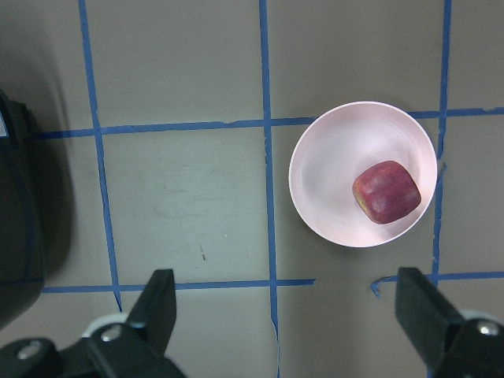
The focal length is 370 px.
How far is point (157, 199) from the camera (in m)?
0.521
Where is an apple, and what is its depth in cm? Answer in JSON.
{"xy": [387, 192], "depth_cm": 43.6}
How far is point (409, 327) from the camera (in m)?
0.132
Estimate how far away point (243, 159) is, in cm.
50.8
